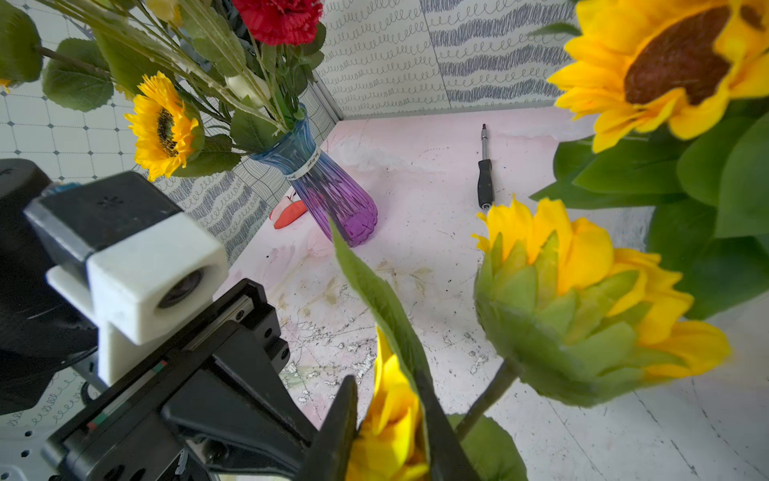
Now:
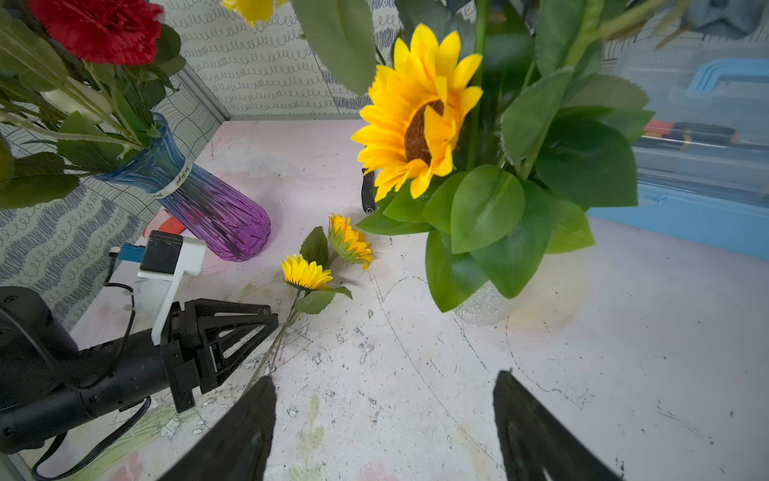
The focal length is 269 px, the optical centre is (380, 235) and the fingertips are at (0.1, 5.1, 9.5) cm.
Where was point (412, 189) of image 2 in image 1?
[676, 128]
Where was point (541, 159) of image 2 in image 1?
out of view
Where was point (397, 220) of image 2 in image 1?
[597, 192]
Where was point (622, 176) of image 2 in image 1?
out of view
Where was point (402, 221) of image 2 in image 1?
[607, 193]
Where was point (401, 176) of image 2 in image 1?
[638, 118]
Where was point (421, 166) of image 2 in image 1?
[685, 99]
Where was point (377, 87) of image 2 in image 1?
[601, 7]
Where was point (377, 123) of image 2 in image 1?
[587, 59]
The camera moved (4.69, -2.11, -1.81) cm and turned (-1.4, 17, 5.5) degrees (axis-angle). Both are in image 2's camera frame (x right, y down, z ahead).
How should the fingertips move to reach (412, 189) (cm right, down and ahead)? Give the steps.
Match in image 1: (676, 128)
Lens distortion: small
With the camera's turn undone = (676, 128) rotated by (1.4, -17, -5.5) degrees = (533, 125)
Disparity in x = 533 - 412 = 121 px
Pixels from centre = 533 - 380 = 153 px
Depth = (focal length * move right - pixels from centre * move ahead) / disparity = (269 * 4.69 - 153 * (-1.81)) / 121 = (1261.61 - (-276.93)) / 121 = 1538.54 / 121 = 12.7 cm
Right of the camera ~ 1.5 cm
Down from the camera ~ -2.0 cm
Offset = (right, down, depth) - fingertips = (1.5, -2.0, 12.7) - (0.1, 5.1, 9.5) = (1.4, -7.1, 3.2) cm
Between the fingers? no
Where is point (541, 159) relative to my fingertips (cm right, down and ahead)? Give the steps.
Match in image 1: out of view, so can't triangulate
Depth by eye ~ 13.2 cm
Right of the camera ~ 7.9 cm
Down from the camera ~ -3.5 cm
Offset = (right, down, depth) - fingertips = (7.9, -3.5, 13.2) - (0.1, 5.1, 9.5) = (7.8, -8.6, 3.7) cm
Between the fingers? no
